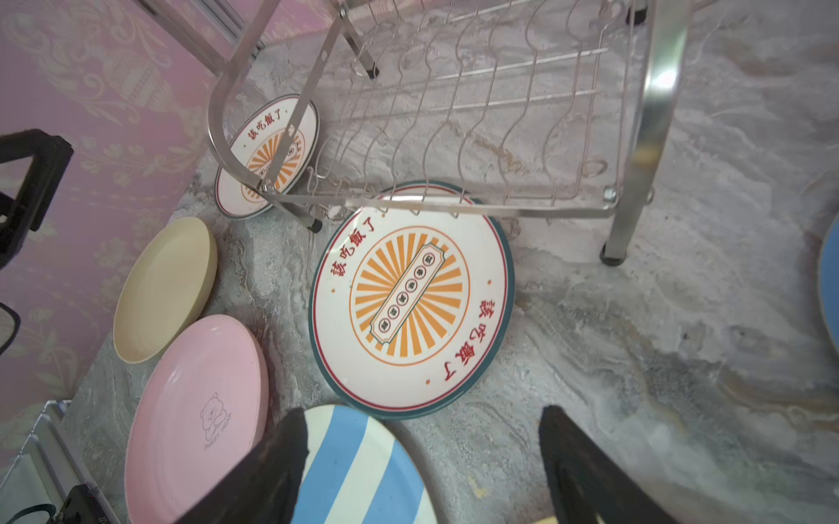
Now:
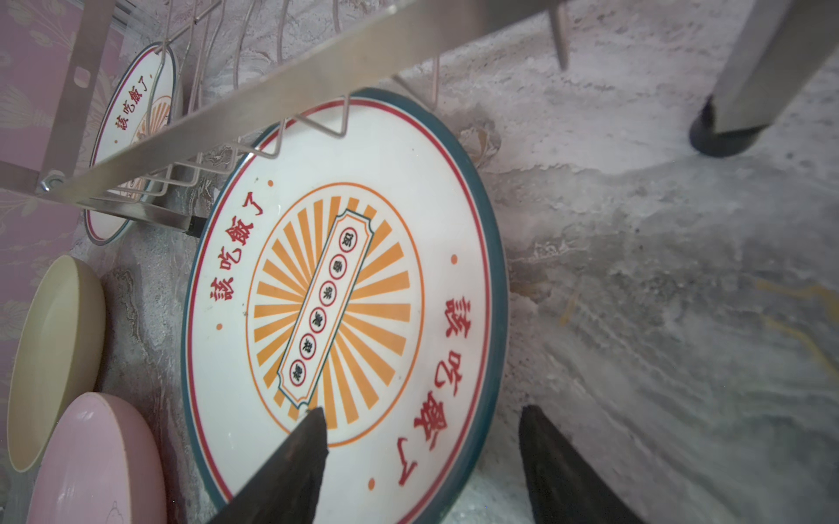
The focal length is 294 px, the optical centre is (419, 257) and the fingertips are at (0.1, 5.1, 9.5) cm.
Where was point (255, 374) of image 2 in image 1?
[353, 322]
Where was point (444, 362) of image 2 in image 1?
[476, 328]
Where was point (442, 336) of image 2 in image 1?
[477, 316]
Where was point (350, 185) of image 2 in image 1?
[434, 230]
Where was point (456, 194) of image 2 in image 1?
[496, 251]
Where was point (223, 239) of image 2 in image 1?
[345, 239]
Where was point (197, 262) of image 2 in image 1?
[326, 249]
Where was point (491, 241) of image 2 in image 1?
[510, 277]
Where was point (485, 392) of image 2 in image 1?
[496, 341]
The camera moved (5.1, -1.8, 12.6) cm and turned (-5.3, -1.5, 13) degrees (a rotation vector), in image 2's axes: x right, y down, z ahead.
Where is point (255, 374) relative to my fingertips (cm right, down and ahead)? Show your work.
Match in image 1: (353, 322)
Lens distortion: small
Without the rotation = (353, 322) rotated by (5.3, 1.5, -13) degrees = (375, 306)
Shift in x = 375 - 255 = 120 px
Pixels from centre = 375 - 419 = -44 px
Depth = (focal length × move right - pixels from centre × move ahead) / shift = (294 × 5.1 - (-44) × 12.6) / 120 = (1499.4 - (-554.4)) / 120 = 2053.8 / 120 = 17.1 cm
Right of the camera ≈ -9.6 cm
Down from the camera ≈ 6.4 cm
From the fingertips = (right, down, depth) - fingertips = (-9.6, 6.4, 17.1) - (0.1, 5.1, 9.5) = (-9.7, 1.3, 7.6) cm
Would closing now pinch that exact spot? no
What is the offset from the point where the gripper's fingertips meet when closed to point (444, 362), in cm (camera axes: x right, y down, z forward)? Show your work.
Match in image 1: (476, 328)
Lens distortion: small
Without the rotation = (476, 328) rotated by (5.3, 1.5, -13) degrees = (494, 285)
Shift in y = 285 - 362 = -77 px
Pixels from centre = 285 - 257 = 28 px
Depth = (focal length × move down - pixels from centre × move ahead) / shift = (294 × (-1.8) - 28 × 12.6) / (-77) = (-529.2 - 352.8) / (-77) = -882 / (-77) = 11.5 cm
Right of the camera ≈ 1.0 cm
Down from the camera ≈ 3.8 cm
From the fingertips = (right, down, depth) - fingertips = (1.0, 3.8, 11.5) - (0.1, 5.1, 9.5) = (0.9, -1.3, 2.0) cm
Would closing now pinch that exact spot? no
